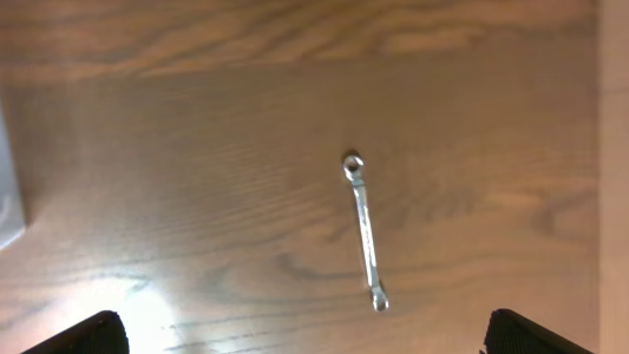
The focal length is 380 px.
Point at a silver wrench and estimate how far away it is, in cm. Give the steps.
Position in the image: (353, 162)
Opposite edges: (351, 154), (379, 310)
Span in the image = √((379 − 351)² + (310 − 154)²) = 158 px
Physical span ≈ 16.6 cm
Distance = focal length × physical span / span in the image = 380 × 16.6 / 158 = 39.9 cm
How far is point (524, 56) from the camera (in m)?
0.41
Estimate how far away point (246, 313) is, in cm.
37.9
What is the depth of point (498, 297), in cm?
45.1
